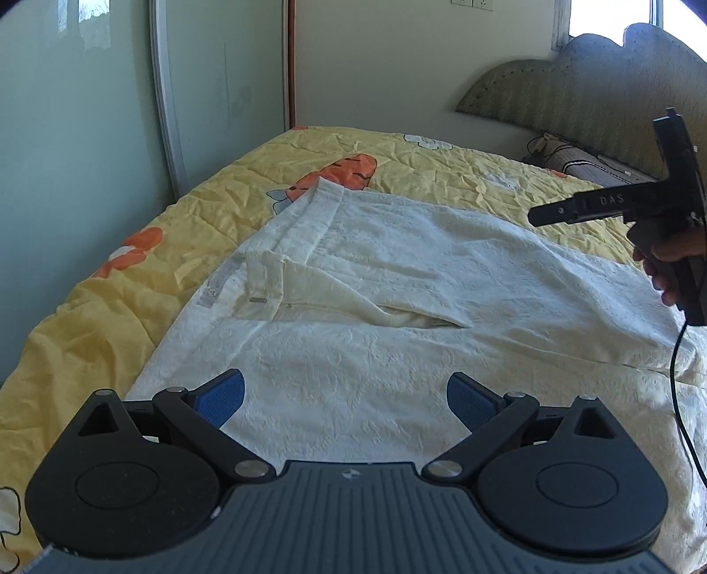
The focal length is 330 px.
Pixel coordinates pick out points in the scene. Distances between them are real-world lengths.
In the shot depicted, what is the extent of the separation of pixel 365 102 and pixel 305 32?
1.453ft

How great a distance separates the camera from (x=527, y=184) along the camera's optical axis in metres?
0.509

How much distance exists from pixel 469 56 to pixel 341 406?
1.419m

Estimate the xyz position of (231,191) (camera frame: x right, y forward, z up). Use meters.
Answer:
(-0.150, 0.389, 0.134)

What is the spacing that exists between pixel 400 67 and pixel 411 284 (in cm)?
129.5

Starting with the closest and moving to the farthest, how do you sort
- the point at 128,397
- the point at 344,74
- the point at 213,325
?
the point at 128,397
the point at 213,325
the point at 344,74

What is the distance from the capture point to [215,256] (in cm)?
29.5

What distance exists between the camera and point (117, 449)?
5.5 centimetres

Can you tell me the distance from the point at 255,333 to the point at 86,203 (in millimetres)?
657

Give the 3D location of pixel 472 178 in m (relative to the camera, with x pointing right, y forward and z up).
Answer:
(0.203, 0.494, 0.196)

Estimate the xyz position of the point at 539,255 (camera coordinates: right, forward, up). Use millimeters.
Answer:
(200, 303, 43)

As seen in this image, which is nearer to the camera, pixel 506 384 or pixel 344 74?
pixel 506 384

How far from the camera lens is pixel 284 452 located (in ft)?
0.532

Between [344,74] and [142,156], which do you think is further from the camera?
[344,74]

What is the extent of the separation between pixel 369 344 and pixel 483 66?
4.520 feet

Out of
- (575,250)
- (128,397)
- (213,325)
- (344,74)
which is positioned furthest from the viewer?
(344,74)

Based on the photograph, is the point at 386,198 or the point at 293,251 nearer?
the point at 293,251

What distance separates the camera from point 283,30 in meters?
1.048

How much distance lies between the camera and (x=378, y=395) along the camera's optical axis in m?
0.187

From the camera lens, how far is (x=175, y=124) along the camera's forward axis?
702mm

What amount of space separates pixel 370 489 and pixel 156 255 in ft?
1.035

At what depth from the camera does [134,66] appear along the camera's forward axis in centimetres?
51.6

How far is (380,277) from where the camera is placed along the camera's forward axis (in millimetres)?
272
